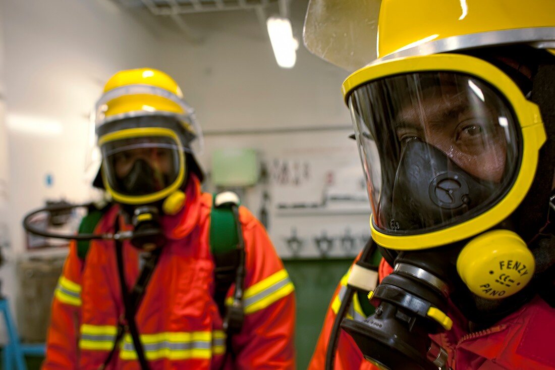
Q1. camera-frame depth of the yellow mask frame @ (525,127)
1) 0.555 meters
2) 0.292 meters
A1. 1)

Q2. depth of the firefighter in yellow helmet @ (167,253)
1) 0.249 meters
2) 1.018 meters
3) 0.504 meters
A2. 2)

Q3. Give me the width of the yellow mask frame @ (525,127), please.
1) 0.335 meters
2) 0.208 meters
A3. 2)

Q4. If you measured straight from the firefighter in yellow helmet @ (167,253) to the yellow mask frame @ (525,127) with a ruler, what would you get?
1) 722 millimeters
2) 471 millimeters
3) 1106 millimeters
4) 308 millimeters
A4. 1)

